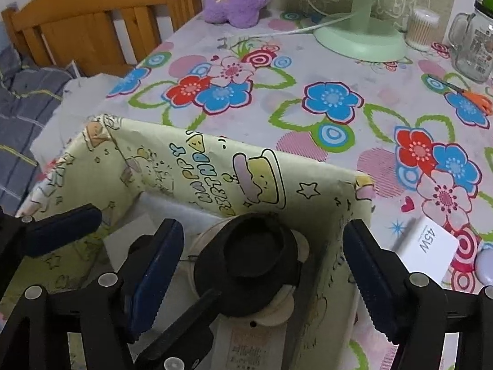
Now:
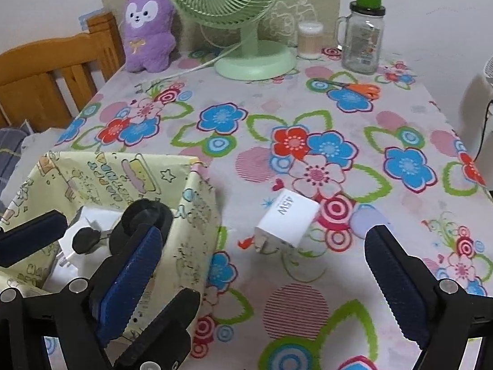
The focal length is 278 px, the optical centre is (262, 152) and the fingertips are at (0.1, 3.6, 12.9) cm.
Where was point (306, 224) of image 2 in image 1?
[447, 266]
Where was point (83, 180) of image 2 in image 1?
[154, 165]
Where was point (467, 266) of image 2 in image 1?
out of view
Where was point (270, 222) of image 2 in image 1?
[412, 260]
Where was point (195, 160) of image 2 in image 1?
[364, 180]
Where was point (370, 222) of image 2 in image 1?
out of view
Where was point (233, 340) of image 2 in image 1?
out of view
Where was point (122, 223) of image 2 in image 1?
[221, 249]
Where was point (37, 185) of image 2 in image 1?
[81, 163]
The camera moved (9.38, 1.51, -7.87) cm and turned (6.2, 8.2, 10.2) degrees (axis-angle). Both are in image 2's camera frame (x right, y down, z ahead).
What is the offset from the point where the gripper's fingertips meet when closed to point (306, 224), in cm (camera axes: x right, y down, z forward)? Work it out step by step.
In image 1: (447, 266)
Lens distortion: too large to triangulate
Depth by eye ≈ 25.9 cm
Right of the camera ≈ 4.3 cm
Down from the camera ≈ 6.9 cm
From the fingertips = (right, down, depth) − fingertips = (4.3, 6.9, 25.9) − (0.1, 3.6, 12.9) = (4.2, 3.3, 13.0) cm
Between the fingers? no
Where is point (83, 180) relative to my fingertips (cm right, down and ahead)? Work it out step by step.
In image 1: (154, 165)
Lens distortion: too large to triangulate
Depth by eye ≈ 25.7 cm
Right of the camera ≈ -19.6 cm
Down from the camera ≈ 3.1 cm
From the fingertips = (right, down, depth) − fingertips = (-19.6, 3.1, 25.7) − (0.1, 3.6, 12.9) = (-19.7, -0.5, 12.8) cm
Between the fingers? no
